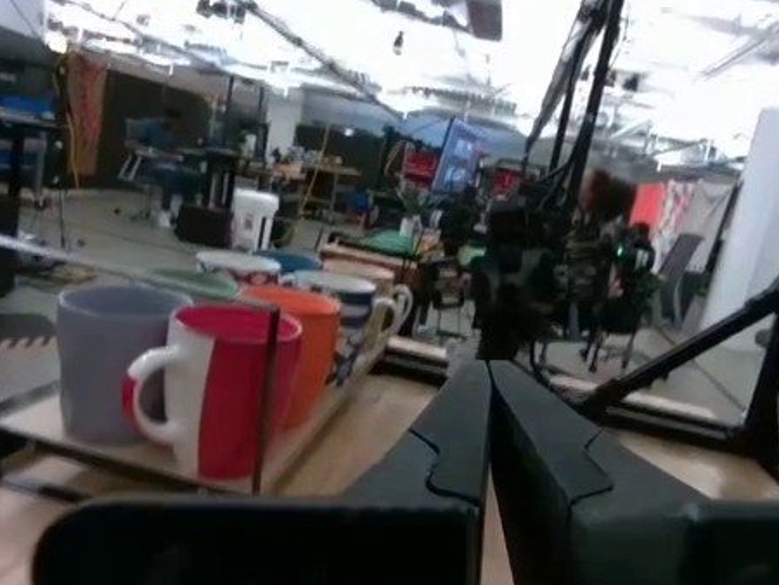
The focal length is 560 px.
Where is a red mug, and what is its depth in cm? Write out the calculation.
Location: (208, 360)
Opposite edges: (187, 473), (226, 306)
Span in pixels = sqrt((226 - 187)^2 + (473 - 306)^2) = 171 px
Real span: about 11.7 cm
Distance = focal length * real span / span in pixels = 560 * 11.7 / 171 = 38.3 cm
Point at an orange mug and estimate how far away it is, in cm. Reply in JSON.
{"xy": [317, 310], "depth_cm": 47.4}
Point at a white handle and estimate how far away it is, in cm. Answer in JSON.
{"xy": [163, 431], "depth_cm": 36.5}
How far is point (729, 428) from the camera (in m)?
0.769
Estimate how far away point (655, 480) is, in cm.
6.2
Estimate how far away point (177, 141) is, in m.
4.781
